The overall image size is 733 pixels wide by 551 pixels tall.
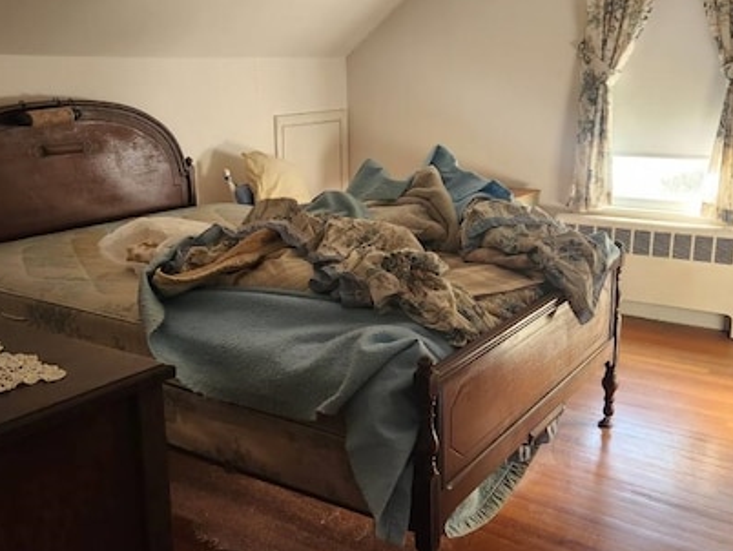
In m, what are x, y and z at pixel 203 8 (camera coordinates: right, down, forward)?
(-0.84, -1.38, 4.01)

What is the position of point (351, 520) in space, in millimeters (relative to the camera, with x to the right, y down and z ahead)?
(-51, 805, 2543)

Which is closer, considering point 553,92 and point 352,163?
point 553,92

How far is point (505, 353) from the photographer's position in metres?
2.24

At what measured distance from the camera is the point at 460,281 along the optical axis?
2517 mm

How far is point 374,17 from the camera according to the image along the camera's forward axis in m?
5.20

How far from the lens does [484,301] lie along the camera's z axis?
7.72ft

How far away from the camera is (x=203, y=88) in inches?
177

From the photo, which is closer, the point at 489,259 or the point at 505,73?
the point at 489,259

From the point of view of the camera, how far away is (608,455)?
2.99 m

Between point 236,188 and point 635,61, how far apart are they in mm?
2438

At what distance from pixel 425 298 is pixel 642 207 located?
303cm

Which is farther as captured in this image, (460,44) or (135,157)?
(460,44)

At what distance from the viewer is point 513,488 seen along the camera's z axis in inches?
108

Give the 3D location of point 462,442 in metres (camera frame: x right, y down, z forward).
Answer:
(0.25, 0.44, 2.05)

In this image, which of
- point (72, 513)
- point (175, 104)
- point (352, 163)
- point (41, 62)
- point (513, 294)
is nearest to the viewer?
point (72, 513)

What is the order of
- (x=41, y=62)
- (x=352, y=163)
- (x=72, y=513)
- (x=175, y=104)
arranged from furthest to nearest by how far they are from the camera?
(x=352, y=163) > (x=175, y=104) > (x=41, y=62) > (x=72, y=513)

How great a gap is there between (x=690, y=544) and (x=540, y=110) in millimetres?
3041

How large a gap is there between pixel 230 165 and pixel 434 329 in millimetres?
2967

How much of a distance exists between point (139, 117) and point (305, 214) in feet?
6.19

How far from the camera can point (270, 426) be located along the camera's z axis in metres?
2.12

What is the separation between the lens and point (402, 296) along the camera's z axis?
2.11m

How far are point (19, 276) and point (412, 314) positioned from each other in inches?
64.6
